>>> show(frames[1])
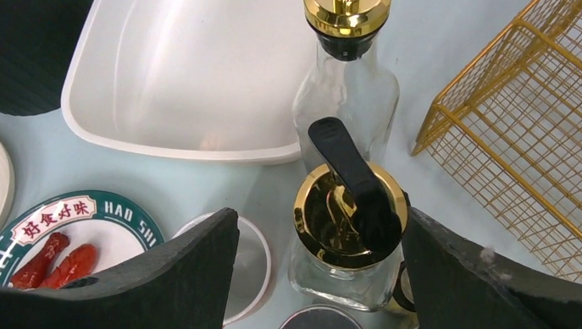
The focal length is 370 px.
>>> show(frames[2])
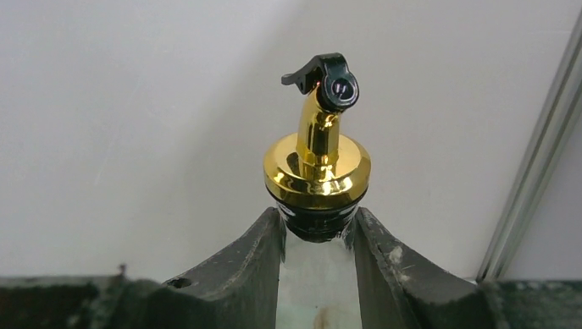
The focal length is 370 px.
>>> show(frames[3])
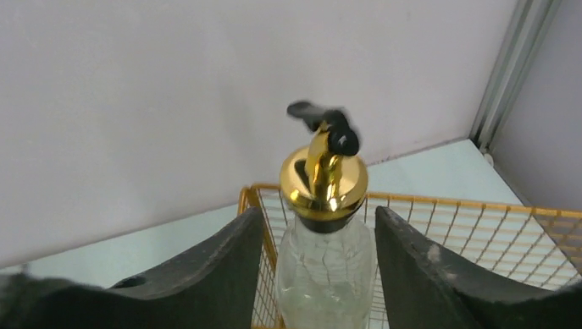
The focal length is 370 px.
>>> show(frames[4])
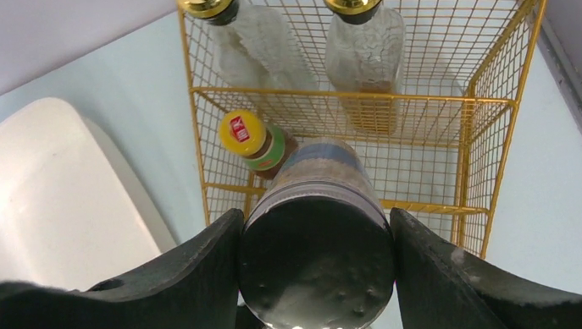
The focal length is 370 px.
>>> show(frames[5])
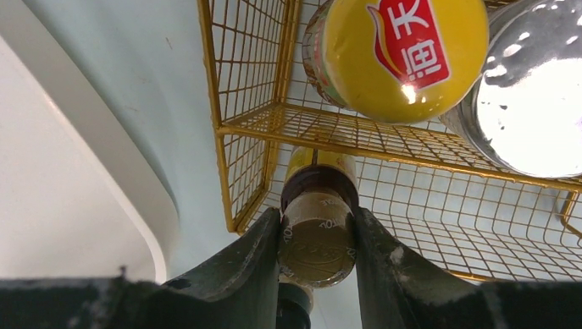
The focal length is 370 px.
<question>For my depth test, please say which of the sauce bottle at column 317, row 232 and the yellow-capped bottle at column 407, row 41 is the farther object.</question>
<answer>sauce bottle</answer>
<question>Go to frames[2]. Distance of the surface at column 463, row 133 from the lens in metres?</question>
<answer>0.491</answer>
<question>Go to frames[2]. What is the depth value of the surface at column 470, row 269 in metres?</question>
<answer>0.664</answer>
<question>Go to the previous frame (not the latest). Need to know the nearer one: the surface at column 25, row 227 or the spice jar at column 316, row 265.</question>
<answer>spice jar at column 316, row 265</answer>
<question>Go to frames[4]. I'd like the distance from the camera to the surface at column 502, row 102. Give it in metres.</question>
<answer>0.247</answer>
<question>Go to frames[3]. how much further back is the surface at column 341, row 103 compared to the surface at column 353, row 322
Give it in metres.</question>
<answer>0.253</answer>
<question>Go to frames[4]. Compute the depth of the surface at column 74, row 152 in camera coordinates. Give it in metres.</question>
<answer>0.575</answer>
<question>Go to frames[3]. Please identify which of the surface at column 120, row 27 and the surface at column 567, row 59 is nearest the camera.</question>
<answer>surface at column 120, row 27</answer>
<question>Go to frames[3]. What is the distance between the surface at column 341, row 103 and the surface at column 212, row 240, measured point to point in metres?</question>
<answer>0.359</answer>
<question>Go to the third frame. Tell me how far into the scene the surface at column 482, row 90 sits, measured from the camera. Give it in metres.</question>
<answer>0.494</answer>
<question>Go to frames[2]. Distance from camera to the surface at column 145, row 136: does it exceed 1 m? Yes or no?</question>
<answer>No.</answer>
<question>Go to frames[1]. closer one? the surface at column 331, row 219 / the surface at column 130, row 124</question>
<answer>surface at column 331, row 219</answer>
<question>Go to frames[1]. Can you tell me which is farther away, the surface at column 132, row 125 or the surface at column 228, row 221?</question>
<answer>surface at column 132, row 125</answer>
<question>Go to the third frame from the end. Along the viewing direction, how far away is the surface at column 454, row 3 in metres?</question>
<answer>0.383</answer>
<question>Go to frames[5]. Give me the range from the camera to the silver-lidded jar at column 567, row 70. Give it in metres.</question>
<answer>0.100</answer>
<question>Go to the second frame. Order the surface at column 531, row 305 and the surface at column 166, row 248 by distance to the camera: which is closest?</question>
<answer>surface at column 531, row 305</answer>
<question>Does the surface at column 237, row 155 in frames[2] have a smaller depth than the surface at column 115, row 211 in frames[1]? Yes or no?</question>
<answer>No.</answer>
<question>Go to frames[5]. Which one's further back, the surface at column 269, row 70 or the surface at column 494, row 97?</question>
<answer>surface at column 269, row 70</answer>
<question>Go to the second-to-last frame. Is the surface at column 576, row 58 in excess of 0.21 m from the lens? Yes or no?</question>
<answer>Yes.</answer>
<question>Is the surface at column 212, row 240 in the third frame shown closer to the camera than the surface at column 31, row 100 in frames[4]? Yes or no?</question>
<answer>Yes.</answer>
